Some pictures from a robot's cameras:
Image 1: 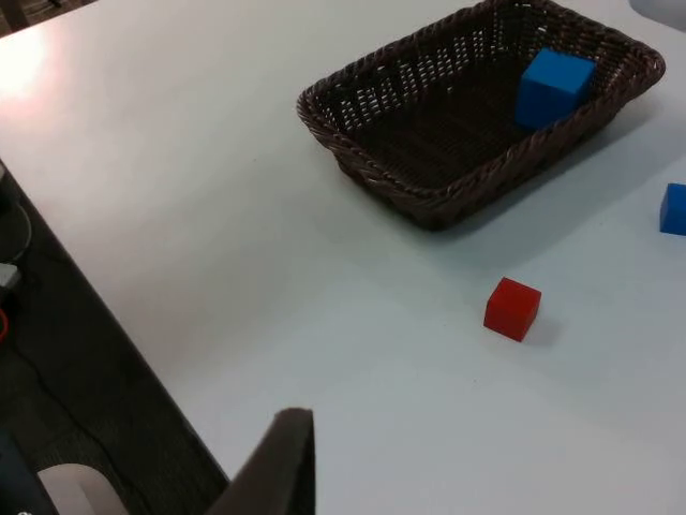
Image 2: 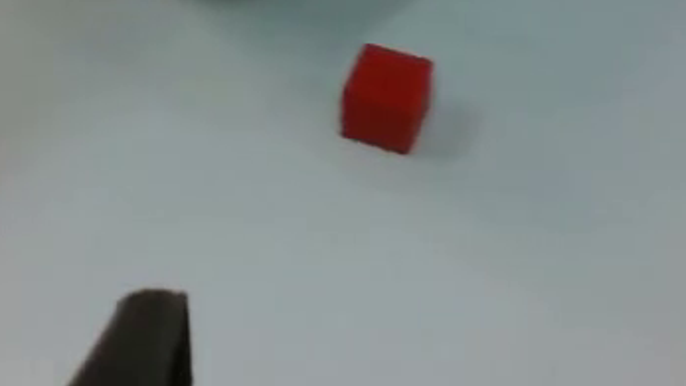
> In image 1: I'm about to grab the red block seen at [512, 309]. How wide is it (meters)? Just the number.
0.034
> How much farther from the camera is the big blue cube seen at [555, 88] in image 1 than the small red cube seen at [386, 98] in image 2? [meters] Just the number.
0.112
